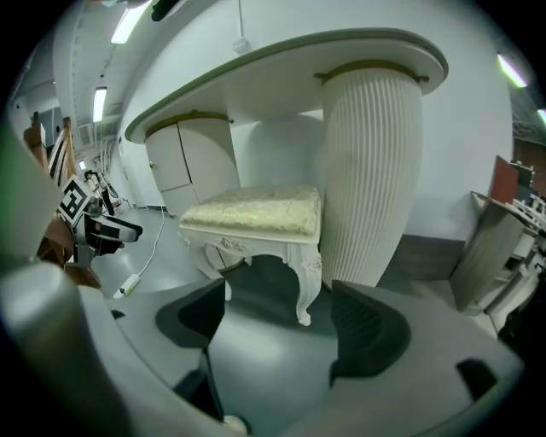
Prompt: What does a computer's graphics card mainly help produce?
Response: Images on the screen

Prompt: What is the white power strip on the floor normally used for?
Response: It is used to plug several electrical devices into one outlet.

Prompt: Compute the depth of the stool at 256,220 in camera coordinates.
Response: 23.3 cm.

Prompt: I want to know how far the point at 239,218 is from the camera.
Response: 24.5 cm.

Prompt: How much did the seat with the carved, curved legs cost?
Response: I can't tell its price from the photo.

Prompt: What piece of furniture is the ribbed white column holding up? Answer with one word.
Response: Table

